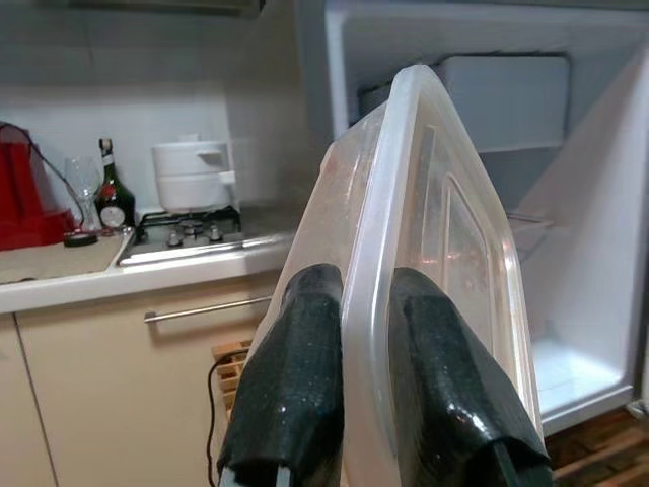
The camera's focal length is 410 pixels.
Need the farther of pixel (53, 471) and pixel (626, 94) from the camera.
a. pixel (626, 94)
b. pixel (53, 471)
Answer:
b
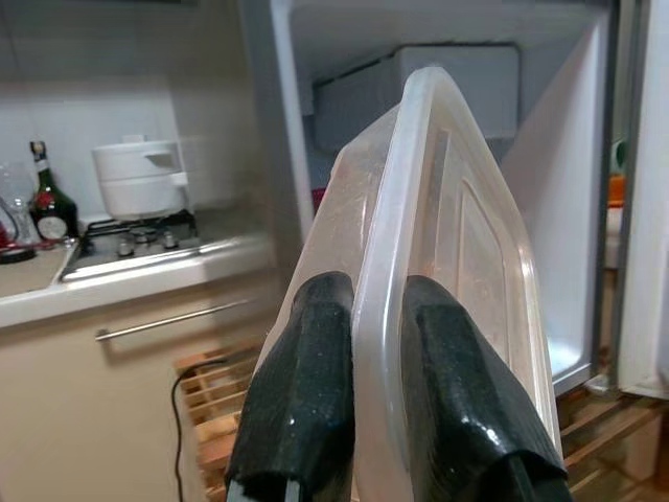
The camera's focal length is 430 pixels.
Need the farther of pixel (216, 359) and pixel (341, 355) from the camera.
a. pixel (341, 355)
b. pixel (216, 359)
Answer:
b
